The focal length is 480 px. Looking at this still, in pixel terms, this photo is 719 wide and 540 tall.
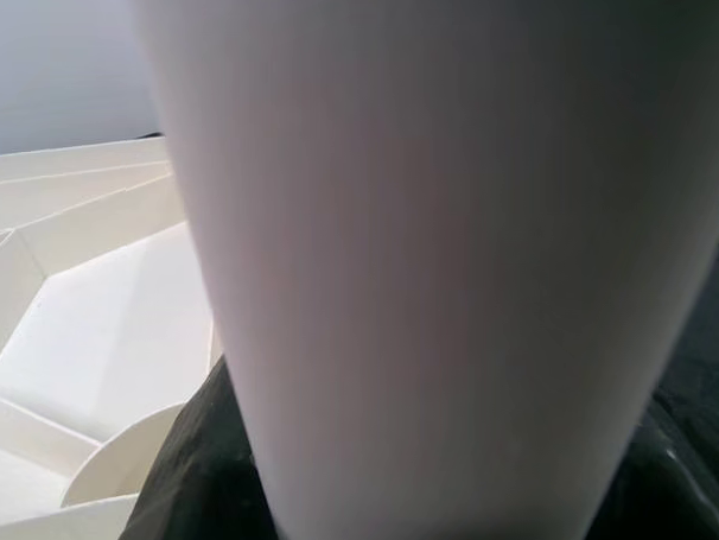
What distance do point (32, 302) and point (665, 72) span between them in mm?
331

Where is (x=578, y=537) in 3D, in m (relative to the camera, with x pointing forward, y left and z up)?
(0.067, -0.030, -0.037)

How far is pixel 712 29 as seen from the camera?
4.1cm

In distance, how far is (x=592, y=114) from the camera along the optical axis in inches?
1.62

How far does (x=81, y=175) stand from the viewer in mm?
340

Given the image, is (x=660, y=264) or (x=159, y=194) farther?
(x=159, y=194)

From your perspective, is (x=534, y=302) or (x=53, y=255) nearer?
(x=534, y=302)

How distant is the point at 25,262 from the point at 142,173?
0.097 meters

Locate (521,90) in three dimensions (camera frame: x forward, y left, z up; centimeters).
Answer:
(4.0, -1.3, 1.5)

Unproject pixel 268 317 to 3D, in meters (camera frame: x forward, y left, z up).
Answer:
(0.055, 0.010, -0.005)

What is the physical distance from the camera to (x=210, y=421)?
0.063 meters

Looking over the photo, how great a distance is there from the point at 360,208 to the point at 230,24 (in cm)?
2.0

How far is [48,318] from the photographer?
0.882 ft

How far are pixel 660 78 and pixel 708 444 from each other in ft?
0.156

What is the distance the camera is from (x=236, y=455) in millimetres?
60

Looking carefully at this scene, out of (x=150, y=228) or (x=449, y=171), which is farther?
(x=150, y=228)

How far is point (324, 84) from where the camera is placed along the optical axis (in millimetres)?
42

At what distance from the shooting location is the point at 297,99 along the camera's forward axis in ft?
0.140

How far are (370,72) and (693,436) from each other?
6.1cm

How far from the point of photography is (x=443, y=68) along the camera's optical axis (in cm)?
4.0
